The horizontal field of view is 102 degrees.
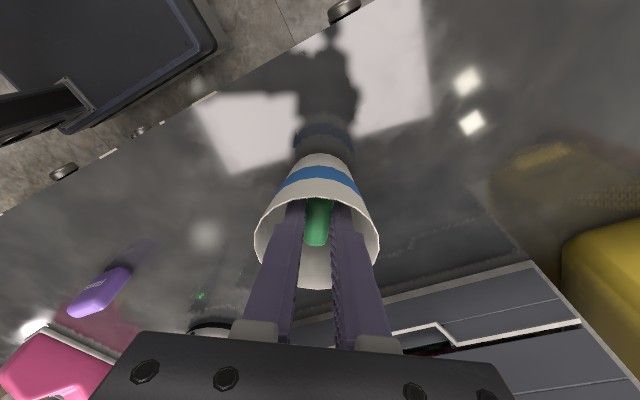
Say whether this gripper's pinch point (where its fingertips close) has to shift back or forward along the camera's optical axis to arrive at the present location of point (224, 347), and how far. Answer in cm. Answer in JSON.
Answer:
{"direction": "back", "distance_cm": 11.3}

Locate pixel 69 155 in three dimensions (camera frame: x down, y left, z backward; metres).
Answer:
(-0.195, 1.096, -1.140)

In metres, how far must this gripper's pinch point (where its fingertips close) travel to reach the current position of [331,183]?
0.034

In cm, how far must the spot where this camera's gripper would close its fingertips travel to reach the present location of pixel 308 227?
1.4

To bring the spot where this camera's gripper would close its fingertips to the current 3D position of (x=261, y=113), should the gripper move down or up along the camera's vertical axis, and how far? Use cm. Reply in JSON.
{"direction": "up", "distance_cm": 6.6}

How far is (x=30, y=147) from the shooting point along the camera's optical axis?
1.125 metres

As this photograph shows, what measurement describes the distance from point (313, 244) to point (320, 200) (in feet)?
0.109

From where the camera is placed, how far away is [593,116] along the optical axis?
0.171 metres

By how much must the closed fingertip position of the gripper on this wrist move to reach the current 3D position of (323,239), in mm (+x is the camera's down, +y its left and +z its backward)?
(18, -3, 4)

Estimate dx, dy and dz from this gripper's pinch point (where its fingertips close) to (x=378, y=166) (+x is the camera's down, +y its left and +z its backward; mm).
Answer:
(-32, -45, -27)

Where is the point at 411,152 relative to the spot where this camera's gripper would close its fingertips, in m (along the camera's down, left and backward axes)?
(-0.042, -0.067, -0.020)

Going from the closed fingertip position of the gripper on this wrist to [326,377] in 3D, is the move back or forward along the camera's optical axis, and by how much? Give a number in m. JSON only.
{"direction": "back", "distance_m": 0.116}

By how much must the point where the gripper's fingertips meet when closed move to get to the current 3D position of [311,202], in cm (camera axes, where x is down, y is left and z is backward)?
(-0.6, 0.4, 1.8)

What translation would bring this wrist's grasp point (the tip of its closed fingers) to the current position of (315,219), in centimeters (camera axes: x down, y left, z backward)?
(0.4, 0.2, 1.4)

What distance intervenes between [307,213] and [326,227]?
0.015m

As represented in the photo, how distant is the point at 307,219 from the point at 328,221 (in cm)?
1.3

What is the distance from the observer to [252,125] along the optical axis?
0.181 meters

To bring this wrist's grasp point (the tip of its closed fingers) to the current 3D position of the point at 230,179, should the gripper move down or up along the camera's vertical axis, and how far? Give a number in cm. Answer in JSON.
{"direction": "up", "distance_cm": 2.3}

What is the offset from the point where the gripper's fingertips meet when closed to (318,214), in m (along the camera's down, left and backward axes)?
(0.001, 0.000, 0.016)

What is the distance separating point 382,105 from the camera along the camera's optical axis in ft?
0.562
